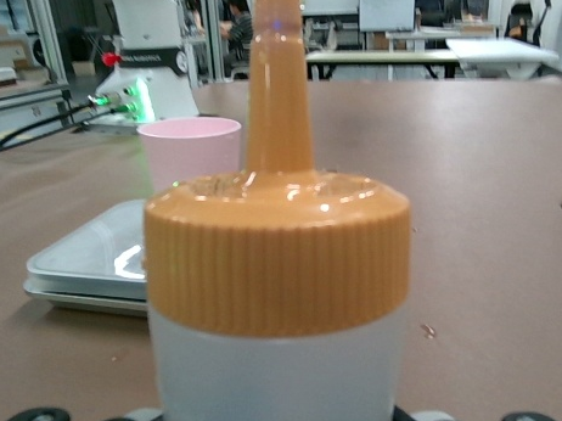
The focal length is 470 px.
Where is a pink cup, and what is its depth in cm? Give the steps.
Pixel: (191, 147)
Edge pixels: (147, 158), (240, 135)
Apparent size = √((240 - 147)² + (158 - 135)²) = 96 px
Physical size ≈ 7.0 cm
Distance from the camera = focal length · physical size / apparent size = 470 · 7.0 / 96 = 34.3 cm
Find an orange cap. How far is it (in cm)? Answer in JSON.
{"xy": [277, 248], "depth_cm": 6.6}
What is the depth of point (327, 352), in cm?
7.1
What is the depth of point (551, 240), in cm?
44.0
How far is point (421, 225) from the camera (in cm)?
47.5
